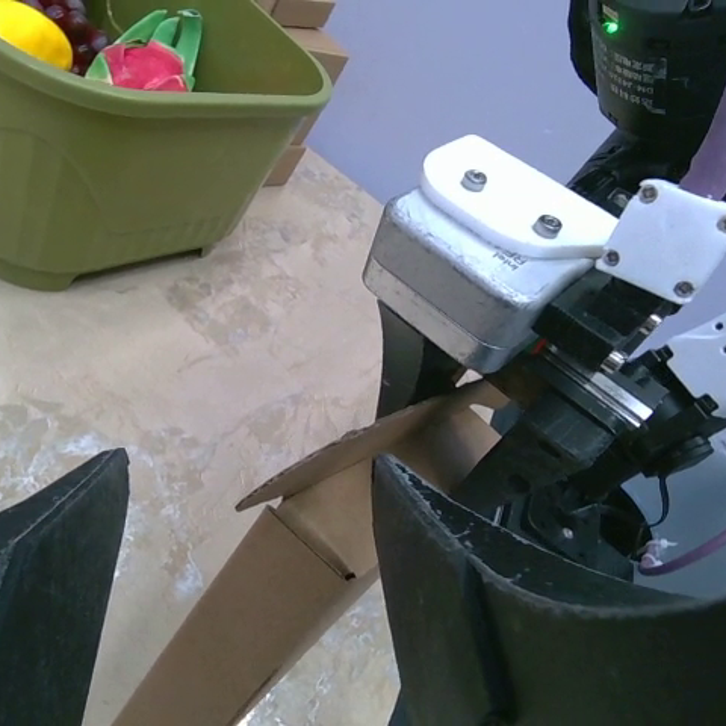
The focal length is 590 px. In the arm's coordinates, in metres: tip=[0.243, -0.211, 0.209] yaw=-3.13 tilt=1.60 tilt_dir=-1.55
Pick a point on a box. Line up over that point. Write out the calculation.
Box: at (306, 560)
Where the gripper would land: (91, 680)
Offset right in the image: about 0.026 m
Offset up in the image: about -0.011 m (measured in the arm's xy plane; from this camera angle, the point appears above the landing spot)
Image right, in the arm's axes = (cos(yaw), sin(yaw)) = (cos(-3.13), sin(-3.13)) = (-1.000, -0.012)
Image up, in the arm's axes = (-sin(yaw), cos(yaw)) = (0.012, -1.000)
Move = offset right * image right + offset up * image up = 0.026 * (-1.000, -0.012) + (-0.011) * (0.012, -1.000) = (-0.026, 0.011) m
New position = tip + move = (0.243, -0.211) + (-0.026, 0.011) = (0.217, -0.200) m
Length of the move = sqrt((-0.026)^2 + 0.011^2) = 0.028 m
Already lined up (within 0.02 m)? 0.028 >= 0.02, so no
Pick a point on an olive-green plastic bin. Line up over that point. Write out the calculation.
Olive-green plastic bin: at (67, 177)
Where the gripper would land: (91, 680)
Offset right in the image: about -0.082 m
Offset up in the image: about 0.224 m
Image right, in the arm's axes = (cos(yaw), sin(yaw)) = (cos(-3.13), sin(-3.13)) = (-1.000, -0.012)
Image up, in the arm's axes = (-sin(yaw), cos(yaw)) = (0.012, -1.000)
Move = offset right * image right + offset up * image up = -0.082 * (-1.000, -0.012) + 0.224 * (0.012, -1.000) = (0.085, -0.223) m
New position = tip + move = (0.243, -0.211) + (0.085, -0.223) = (0.328, -0.434) m
Length of the move = sqrt(0.085^2 + (-0.223)^2) = 0.239 m
Already lined up (within 0.02 m)? 0.239 >= 0.02, so no
